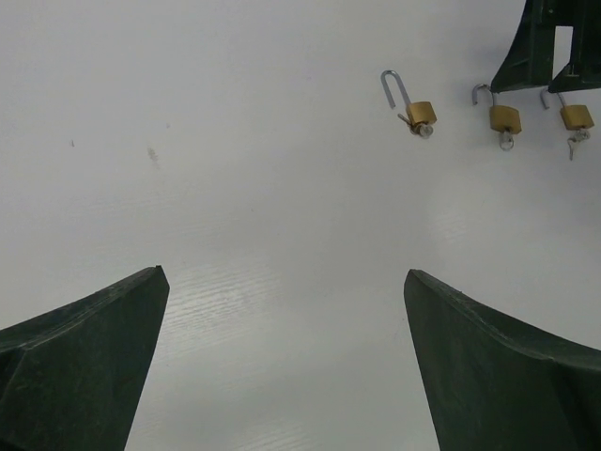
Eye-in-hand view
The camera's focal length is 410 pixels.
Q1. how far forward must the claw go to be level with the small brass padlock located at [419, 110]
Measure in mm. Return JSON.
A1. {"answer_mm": 328}

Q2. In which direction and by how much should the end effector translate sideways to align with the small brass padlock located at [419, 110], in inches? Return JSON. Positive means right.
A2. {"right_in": 5.6}

